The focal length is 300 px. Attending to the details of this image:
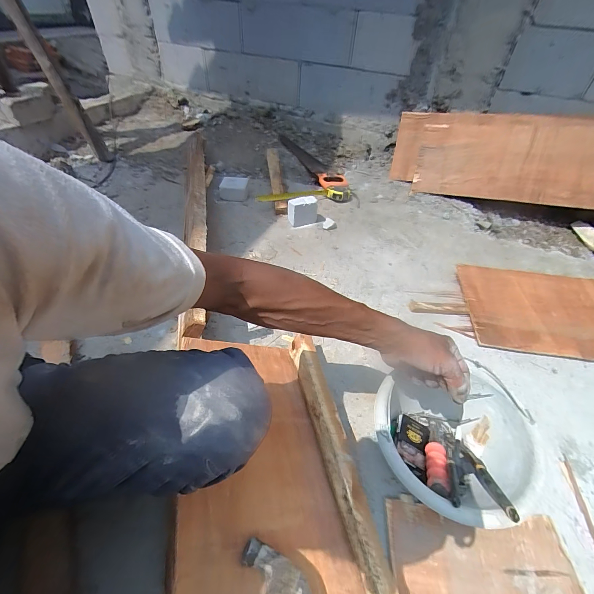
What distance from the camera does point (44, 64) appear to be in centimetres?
137.9

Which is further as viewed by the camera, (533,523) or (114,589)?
(533,523)

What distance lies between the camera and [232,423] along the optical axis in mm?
265

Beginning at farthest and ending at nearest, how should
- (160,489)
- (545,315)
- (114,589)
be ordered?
(545,315) > (114,589) > (160,489)

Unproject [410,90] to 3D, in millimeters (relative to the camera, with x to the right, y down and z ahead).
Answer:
(525, -954, 1378)

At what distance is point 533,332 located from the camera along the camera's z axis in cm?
84.5

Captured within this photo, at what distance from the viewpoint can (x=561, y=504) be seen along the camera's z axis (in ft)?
1.88

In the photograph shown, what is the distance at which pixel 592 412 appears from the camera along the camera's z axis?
0.71 meters

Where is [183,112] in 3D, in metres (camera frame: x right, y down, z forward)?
(-0.813, -1.321, 2.138)

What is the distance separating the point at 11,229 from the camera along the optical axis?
0.15 metres

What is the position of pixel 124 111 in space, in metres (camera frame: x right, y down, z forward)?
(-1.203, -1.298, 2.086)

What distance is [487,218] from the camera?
137.5cm

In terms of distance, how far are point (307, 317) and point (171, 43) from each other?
2750 millimetres

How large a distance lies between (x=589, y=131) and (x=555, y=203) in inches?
11.40

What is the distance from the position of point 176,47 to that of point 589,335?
9.555ft

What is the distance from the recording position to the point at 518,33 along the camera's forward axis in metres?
1.12

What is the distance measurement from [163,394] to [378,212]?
122.6 centimetres

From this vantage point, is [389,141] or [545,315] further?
[389,141]

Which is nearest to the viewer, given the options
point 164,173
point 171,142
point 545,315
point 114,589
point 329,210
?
point 114,589

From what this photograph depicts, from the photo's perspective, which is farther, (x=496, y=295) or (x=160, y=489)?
(x=496, y=295)

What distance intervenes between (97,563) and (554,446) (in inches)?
35.55

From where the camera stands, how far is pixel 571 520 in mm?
555

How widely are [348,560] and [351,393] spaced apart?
0.30m
